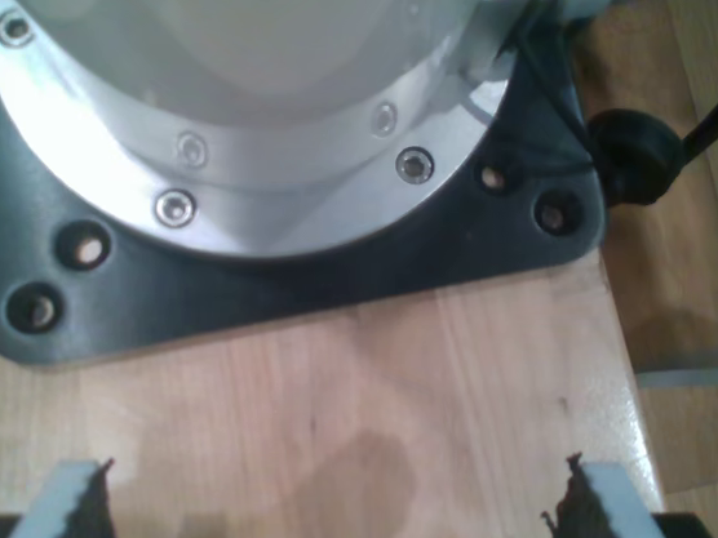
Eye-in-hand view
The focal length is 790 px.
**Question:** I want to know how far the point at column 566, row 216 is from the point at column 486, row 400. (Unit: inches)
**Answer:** 1.9 inches.

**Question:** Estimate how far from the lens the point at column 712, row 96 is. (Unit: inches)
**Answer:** 39.0 inches.

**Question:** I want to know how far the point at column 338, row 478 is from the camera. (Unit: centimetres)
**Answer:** 17.9 centimetres.

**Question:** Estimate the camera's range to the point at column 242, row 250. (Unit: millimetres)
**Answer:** 171 millimetres.

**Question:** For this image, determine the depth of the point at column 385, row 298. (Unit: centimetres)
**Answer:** 18.6 centimetres.

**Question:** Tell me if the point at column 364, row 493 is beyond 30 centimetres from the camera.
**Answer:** Nope.

